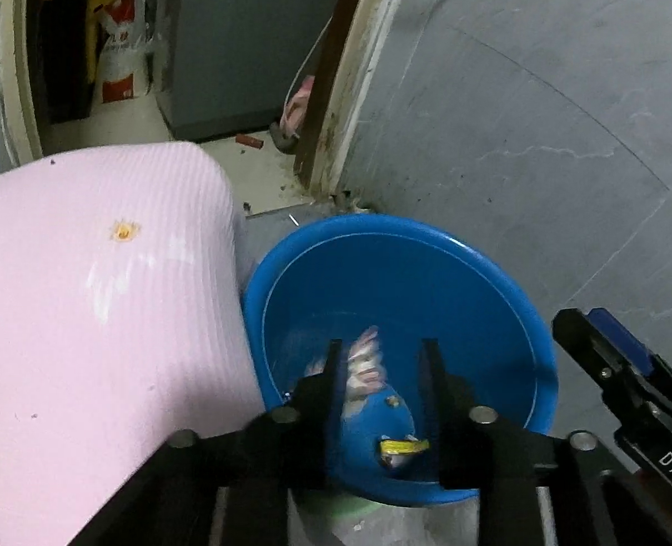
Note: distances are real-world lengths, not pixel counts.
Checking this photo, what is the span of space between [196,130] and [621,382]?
112.7cm

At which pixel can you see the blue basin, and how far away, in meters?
(406, 229), 0.318 meters

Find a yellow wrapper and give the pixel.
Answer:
(403, 447)

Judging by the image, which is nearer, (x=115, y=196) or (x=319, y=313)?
(x=115, y=196)

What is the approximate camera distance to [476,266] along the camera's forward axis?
0.314 metres

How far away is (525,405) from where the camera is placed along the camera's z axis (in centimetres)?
24.7

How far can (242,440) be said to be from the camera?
0.071 metres

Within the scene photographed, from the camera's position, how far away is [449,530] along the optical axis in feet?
1.427

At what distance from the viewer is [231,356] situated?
12.0 centimetres

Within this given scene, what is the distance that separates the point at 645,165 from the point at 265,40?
0.962 metres

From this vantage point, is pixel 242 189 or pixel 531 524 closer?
pixel 531 524

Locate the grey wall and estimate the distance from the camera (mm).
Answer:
(600, 139), 374 mm

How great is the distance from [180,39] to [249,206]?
0.512 m

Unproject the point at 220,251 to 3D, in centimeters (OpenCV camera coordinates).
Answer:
(-5.3, -0.9, 14.8)

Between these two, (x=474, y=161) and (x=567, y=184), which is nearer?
(x=567, y=184)

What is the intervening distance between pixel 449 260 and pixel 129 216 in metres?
0.283

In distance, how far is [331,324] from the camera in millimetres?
397

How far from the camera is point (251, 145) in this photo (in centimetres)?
103.0

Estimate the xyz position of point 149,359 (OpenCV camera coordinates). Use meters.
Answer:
(-0.059, 0.027, 0.093)

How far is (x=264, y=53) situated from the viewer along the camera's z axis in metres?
0.833
